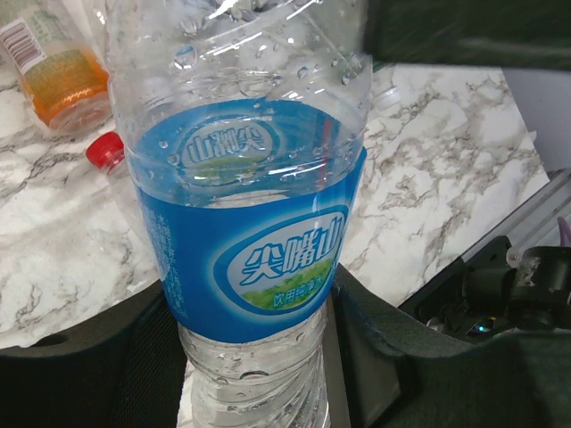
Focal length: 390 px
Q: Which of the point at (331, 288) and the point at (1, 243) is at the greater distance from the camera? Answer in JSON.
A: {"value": "point at (1, 243)"}
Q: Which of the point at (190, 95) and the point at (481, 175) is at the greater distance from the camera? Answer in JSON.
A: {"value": "point at (481, 175)"}
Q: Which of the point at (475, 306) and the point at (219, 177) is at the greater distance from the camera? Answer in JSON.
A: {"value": "point at (475, 306)"}
